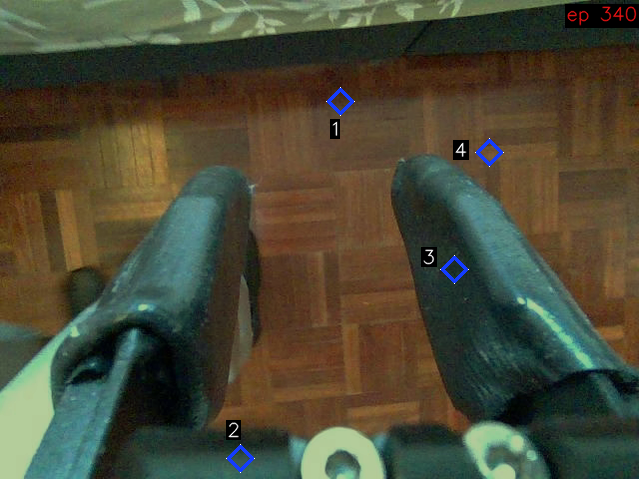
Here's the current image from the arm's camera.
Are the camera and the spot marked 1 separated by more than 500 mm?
yes
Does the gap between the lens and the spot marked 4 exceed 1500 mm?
no
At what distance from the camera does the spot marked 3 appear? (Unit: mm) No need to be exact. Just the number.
65
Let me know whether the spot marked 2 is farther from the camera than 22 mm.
yes
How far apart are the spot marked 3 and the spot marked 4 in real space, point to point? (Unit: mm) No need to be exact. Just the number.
686
